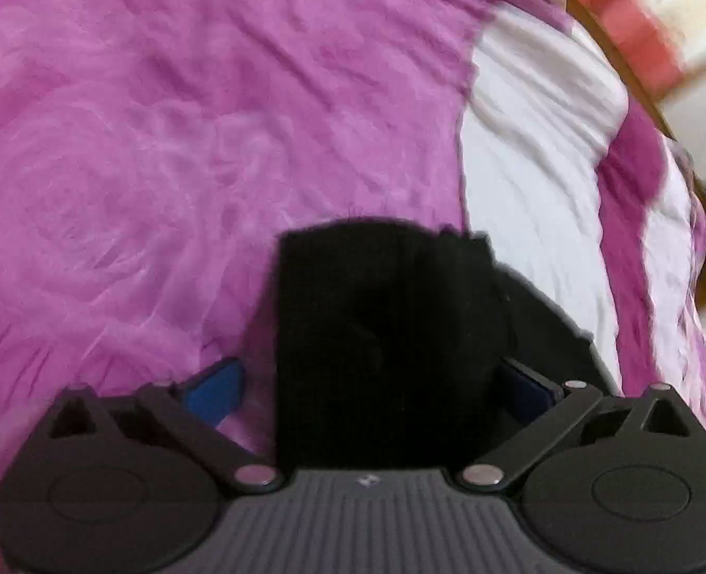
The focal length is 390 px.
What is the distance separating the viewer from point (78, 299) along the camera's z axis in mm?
114

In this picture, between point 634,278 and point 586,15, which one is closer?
point 634,278

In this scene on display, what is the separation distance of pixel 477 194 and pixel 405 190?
10.4cm

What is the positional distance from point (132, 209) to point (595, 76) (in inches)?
29.94

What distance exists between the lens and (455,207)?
0.991 ft

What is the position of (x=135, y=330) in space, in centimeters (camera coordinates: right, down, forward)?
(-7.8, 1.6, 12.4)

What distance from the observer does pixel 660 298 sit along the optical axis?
57.5 centimetres

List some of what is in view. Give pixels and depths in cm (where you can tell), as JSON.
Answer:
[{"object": "black garment", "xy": [385, 333]}, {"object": "bed", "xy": [154, 129], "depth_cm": 16.0}]

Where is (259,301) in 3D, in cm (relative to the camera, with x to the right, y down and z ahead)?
(-4.0, 0.6, 16.2)

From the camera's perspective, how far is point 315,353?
0.151 meters

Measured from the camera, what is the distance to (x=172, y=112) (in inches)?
6.68

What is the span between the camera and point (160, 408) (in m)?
0.081

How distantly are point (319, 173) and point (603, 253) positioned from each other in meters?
0.482

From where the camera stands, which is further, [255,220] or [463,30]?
[463,30]

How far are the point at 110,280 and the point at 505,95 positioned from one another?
54.8cm

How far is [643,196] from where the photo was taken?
1.996 feet

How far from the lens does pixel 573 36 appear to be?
576 millimetres

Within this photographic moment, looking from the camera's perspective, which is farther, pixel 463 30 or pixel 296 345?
pixel 463 30
